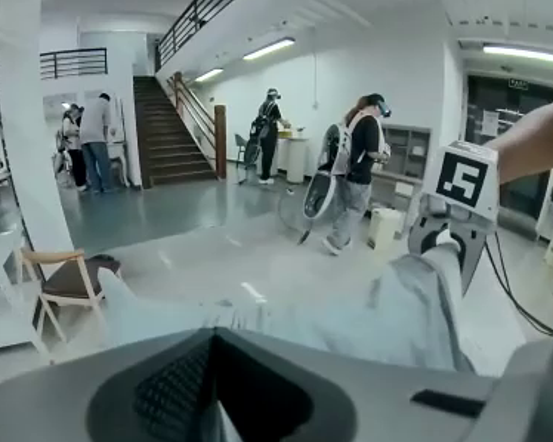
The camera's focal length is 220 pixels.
depth to pixel [37, 289] (centimeters) = 71
depth to pixel [86, 334] (centimeters) = 98
depth to pixel [225, 210] (centimeters) = 244
depth to pixel [49, 312] (centimeters) = 77
depth to pixel [59, 311] (centimeters) = 105
depth to pixel [263, 265] (centimeters) = 202
